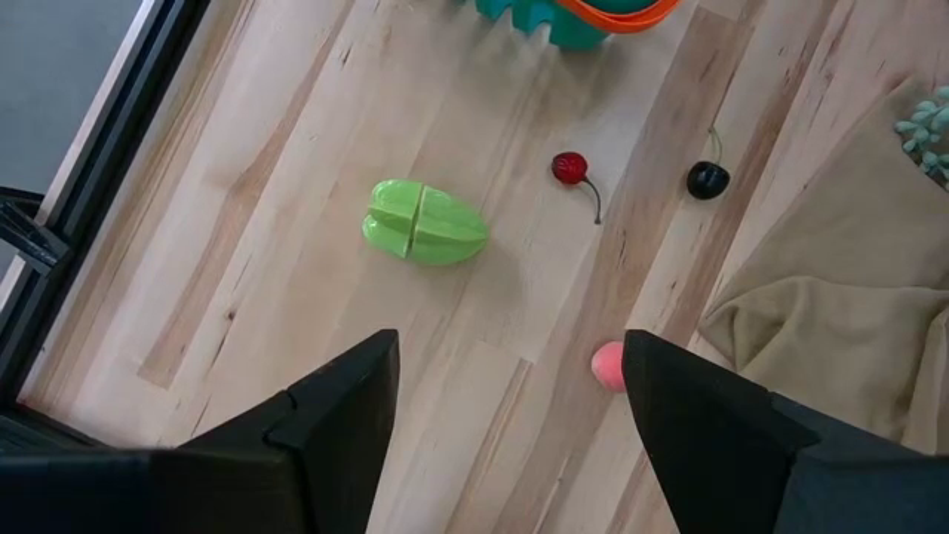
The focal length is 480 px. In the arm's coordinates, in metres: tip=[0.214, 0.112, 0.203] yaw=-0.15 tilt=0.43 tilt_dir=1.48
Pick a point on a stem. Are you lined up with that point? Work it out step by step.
Stem: at (716, 143)
Going straight down, the gripper lands at: (504, 325)
Gap right in the image ≈ 0.149 m
Gap up in the image ≈ 0.124 m
Image right, in the arm's axes = (cos(yaw), sin(yaw)) = (cos(-0.15), sin(-0.15)) = (0.989, -0.149)
Image up, in the arm's axes = (-sin(yaw), cos(yaw)) = (0.149, 0.989)
Move = gap right · image right + gap up · image up = 0.149 · (0.989, -0.149) + 0.124 · (0.149, 0.989) = (0.166, 0.100) m
New position = tip + move = (0.214, 0.112) + (0.166, 0.100) = (0.380, 0.212) m
Distance to move = √(0.166² + 0.100²) = 0.194 m
Lined up (within 0.02 m)? 0.194 ≥ 0.02, so no
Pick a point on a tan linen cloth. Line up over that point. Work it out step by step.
Tan linen cloth: at (831, 310)
Going straight down, the gripper lands at: (504, 325)
Gap right in the image ≈ 0.212 m
Gap up in the image ≈ 0.008 m
Image right, in the arm's axes = (cos(yaw), sin(yaw)) = (cos(-0.15), sin(-0.15)) = (0.989, -0.149)
Image up, in the arm's axes = (-sin(yaw), cos(yaw)) = (0.149, 0.989)
Move = gap right · image right + gap up · image up = 0.212 · (0.989, -0.149) + 0.008 · (0.149, 0.989) = (0.211, -0.024) m
New position = tip + move = (0.214, 0.112) + (0.211, -0.024) = (0.425, 0.088) m
Distance to move = √(0.211² + (-0.024)²) = 0.212 m
Already lined up (within 0.02 m)? 0.212 ≥ 0.02, so no
